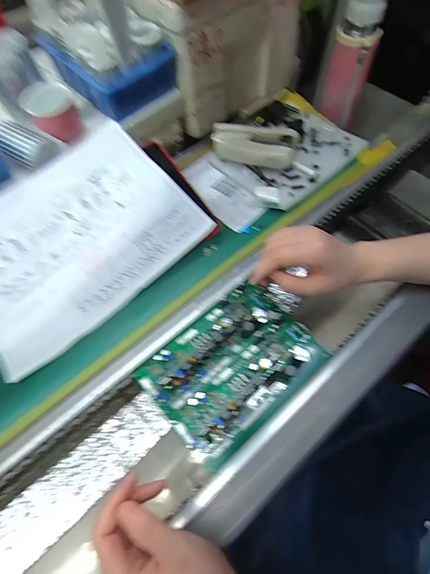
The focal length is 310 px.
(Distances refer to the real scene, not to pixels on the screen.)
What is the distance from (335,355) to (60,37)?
0.540 metres

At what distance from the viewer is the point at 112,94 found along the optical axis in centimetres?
42.2

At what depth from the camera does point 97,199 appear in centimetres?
40.5

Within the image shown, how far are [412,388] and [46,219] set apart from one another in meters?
0.590

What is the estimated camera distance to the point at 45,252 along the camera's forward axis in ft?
1.263

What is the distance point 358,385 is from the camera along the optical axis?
32.6cm

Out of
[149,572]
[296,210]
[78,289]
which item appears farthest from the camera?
[296,210]

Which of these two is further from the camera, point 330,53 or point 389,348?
point 330,53

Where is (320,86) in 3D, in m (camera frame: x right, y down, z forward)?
(0.218, -0.413, 0.634)

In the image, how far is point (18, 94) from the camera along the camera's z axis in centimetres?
43.7

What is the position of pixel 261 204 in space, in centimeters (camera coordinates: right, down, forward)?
(6.5, -11.3, 42.4)

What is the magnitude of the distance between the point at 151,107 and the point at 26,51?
19.6cm

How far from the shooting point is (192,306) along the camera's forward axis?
0.372 m

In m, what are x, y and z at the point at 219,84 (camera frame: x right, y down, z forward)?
(0.008, -0.343, 0.523)

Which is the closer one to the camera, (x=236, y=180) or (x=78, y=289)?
(x=78, y=289)

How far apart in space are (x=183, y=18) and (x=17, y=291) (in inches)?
16.22

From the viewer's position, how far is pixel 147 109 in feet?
1.547

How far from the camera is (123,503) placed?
223 millimetres

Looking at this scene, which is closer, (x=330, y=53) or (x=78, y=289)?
(x=78, y=289)

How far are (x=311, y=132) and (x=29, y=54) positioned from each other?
0.442m

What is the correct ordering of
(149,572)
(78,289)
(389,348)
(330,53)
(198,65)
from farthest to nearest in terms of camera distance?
(330,53), (198,65), (78,289), (389,348), (149,572)

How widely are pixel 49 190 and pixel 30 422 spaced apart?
279mm

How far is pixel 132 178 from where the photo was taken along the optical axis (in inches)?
16.27
